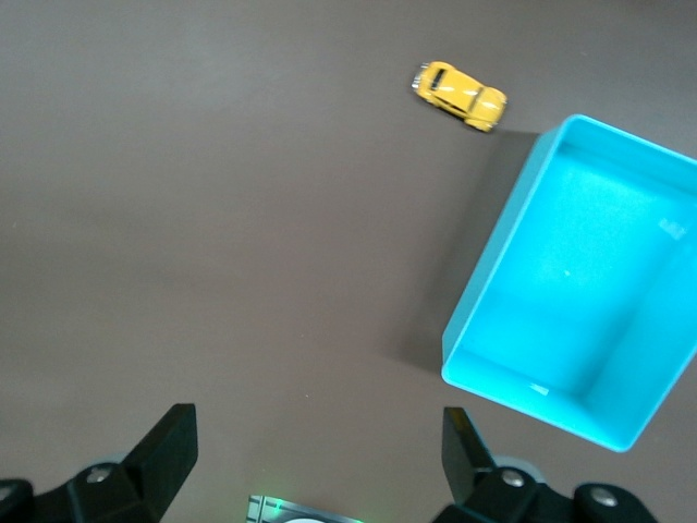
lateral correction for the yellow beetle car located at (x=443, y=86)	right
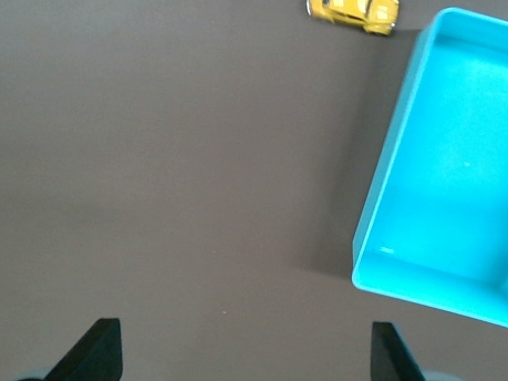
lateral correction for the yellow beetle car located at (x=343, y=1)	right
